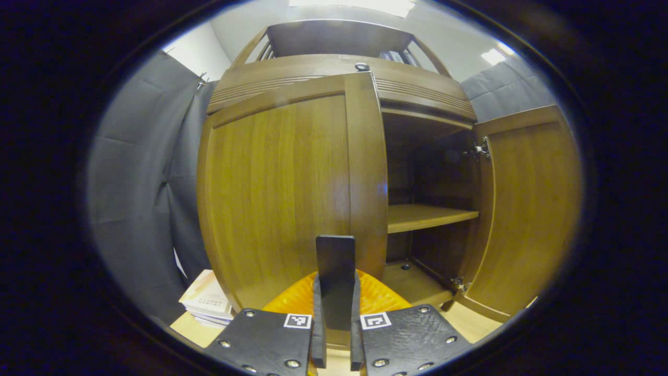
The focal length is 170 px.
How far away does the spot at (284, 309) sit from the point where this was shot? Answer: 3.1 inches
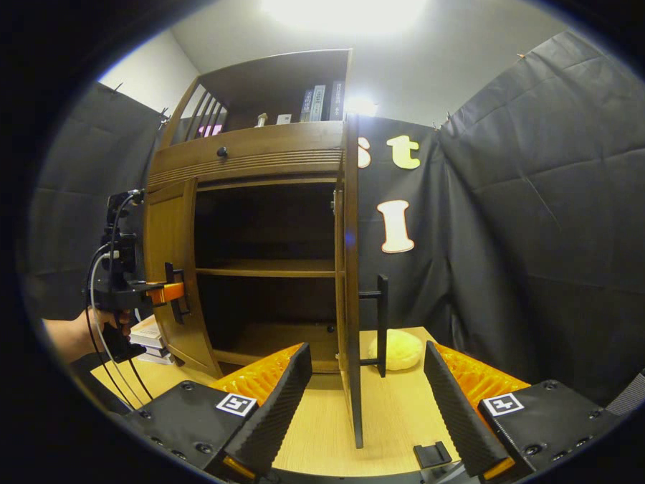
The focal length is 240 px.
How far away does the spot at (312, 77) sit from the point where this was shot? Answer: 26.1 inches
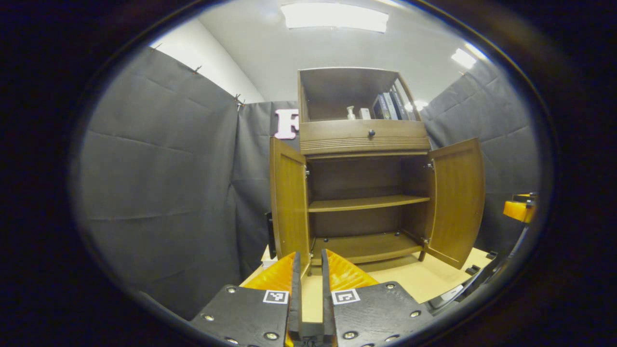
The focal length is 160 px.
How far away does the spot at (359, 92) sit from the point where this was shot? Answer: 35.2 inches
